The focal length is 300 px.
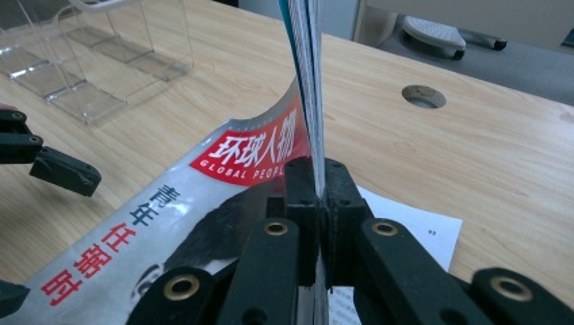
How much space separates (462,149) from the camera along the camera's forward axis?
0.278 metres

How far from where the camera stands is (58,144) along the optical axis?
0.268 meters

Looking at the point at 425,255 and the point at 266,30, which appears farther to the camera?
the point at 266,30

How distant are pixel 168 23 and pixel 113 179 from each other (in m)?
0.335

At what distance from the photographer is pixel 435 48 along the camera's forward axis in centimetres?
179.3

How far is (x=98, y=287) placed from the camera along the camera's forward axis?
0.576ft

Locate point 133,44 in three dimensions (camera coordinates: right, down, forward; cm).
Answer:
(-21.7, -16.8, 41.4)

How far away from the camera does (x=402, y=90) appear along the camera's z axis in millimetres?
351

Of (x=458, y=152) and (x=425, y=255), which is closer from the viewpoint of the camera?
(x=425, y=255)

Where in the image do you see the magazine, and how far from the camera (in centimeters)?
(203, 203), 21.9 centimeters

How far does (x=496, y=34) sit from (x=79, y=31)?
1.400 metres

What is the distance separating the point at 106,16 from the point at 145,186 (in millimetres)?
412

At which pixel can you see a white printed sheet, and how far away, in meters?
[433,234], 0.212 meters

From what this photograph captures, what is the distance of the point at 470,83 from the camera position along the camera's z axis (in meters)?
0.365

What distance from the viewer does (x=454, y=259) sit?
0.200m

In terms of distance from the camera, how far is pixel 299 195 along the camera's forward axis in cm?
8.2

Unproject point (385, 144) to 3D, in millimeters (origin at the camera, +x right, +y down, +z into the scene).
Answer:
(94, -17, 280)

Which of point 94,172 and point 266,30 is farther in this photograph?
point 266,30

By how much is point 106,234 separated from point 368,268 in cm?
19.3
